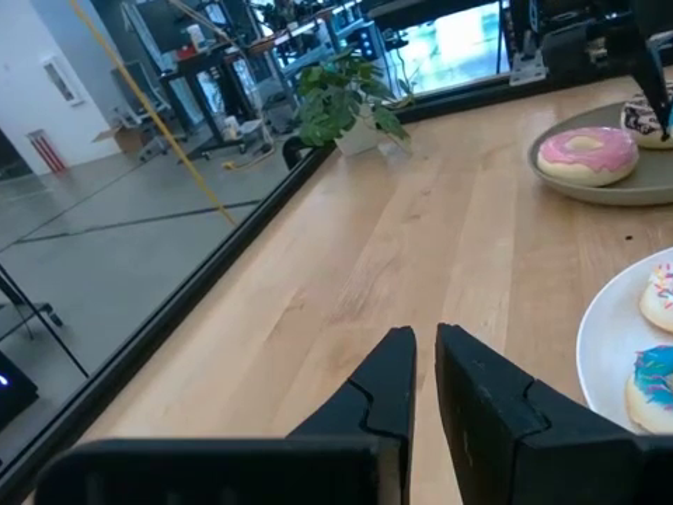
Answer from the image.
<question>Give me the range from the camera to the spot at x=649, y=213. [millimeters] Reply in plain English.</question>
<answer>The estimated depth of the spot at x=649, y=213 from the camera is 333 mm.</answer>
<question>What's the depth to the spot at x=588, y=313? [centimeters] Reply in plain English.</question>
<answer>The z-distance from the camera to the spot at x=588, y=313 is 25.2 cm.</answer>
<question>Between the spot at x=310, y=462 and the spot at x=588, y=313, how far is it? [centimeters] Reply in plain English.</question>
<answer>The spot at x=310, y=462 lies at a distance from the spot at x=588, y=313 of about 26.4 cm.</answer>
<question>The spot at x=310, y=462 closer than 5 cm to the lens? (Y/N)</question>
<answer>Y.</answer>
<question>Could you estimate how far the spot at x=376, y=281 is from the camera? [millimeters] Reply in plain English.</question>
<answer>In this image, the depth of the spot at x=376, y=281 is roughly 398 mm.</answer>
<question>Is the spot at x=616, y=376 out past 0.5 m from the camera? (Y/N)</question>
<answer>N.</answer>
